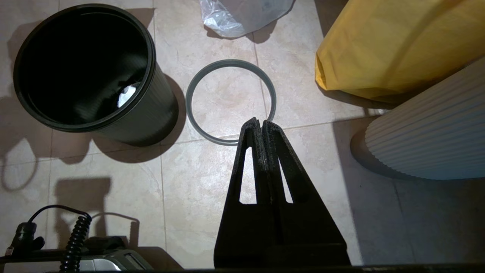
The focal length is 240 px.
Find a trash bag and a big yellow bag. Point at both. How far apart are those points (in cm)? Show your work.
Trash bag: at (235, 17), depth ≈ 70.4 cm
Big yellow bag: at (399, 43), depth ≈ 43.8 cm
Difference across the image ≈ 35.7 cm
Depth difference = 70.4 − 43.8 = 26.6 cm
Distance = √(difference across the image² + depth difference²) = √(35.7² + 26.6²) = 44.5 cm
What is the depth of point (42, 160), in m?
0.66
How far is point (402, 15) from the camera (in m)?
0.40
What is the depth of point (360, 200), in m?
0.64
